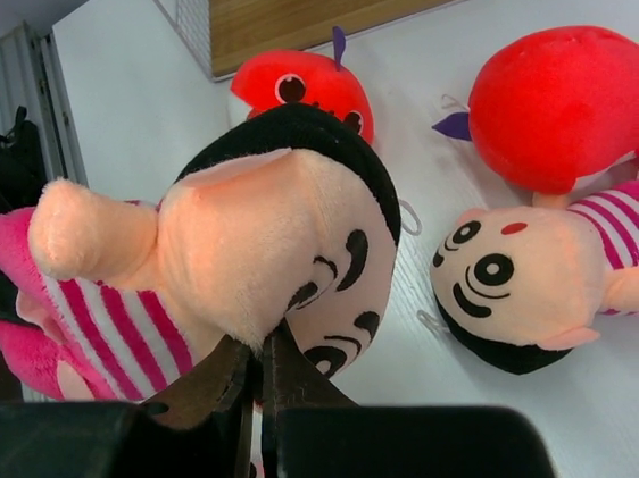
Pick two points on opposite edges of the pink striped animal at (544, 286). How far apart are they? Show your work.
Real size ≈ 9.3 cm
Endpoints: (530, 208), (558, 359)
Size in the image = √((558 − 530)² + (359 − 208)²) = 154 px
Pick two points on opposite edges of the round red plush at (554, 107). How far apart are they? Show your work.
Real size ≈ 10.9 cm
Endpoints: (554, 28), (554, 194)
Size in the image = 194 − 28 = 166 px
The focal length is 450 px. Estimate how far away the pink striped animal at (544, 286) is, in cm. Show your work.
Depth = focal length × real size ÷ size in the image = 450 × 9.3 ÷ 154 = 27.2 cm
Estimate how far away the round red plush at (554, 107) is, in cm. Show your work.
Depth = focal length × real size ÷ size in the image = 450 × 10.9 ÷ 166 = 29.5 cm
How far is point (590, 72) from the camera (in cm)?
27.3
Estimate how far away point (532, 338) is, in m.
0.248
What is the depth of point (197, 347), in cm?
13.9
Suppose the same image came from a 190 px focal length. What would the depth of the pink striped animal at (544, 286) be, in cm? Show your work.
Depth = focal length × real size ÷ size in the image = 190 × 9.3 ÷ 154 = 11.5 cm
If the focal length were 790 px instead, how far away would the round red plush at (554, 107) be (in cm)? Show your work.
Depth = focal length × real size ÷ size in the image = 790 × 10.9 ÷ 166 = 51.9 cm
